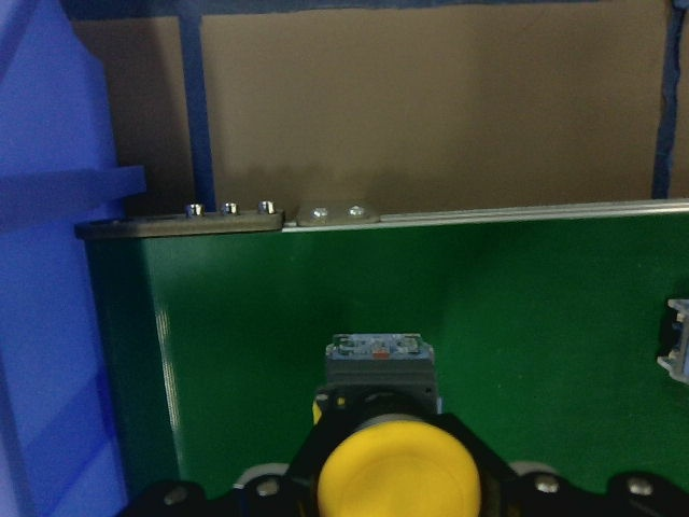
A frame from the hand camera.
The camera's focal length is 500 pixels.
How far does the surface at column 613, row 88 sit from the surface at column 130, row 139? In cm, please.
23.7 centimeters

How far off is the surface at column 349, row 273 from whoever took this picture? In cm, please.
19.6 centimeters

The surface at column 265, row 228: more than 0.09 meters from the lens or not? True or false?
True

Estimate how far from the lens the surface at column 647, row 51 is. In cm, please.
24.1 centimeters

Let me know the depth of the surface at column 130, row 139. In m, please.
0.241 meters

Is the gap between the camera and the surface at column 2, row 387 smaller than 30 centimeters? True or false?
True

